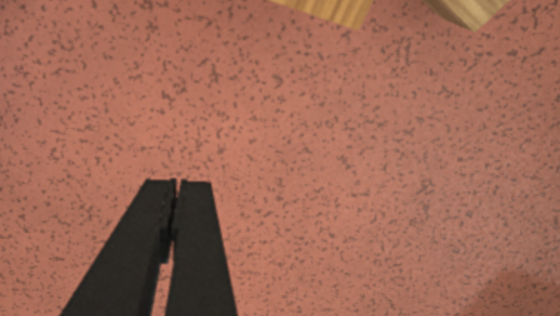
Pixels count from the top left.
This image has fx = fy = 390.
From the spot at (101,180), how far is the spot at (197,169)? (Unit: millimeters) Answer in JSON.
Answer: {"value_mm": 35}
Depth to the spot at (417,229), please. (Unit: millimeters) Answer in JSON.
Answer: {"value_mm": 164}
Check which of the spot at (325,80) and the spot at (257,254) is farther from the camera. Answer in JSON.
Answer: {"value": "spot at (257,254)"}
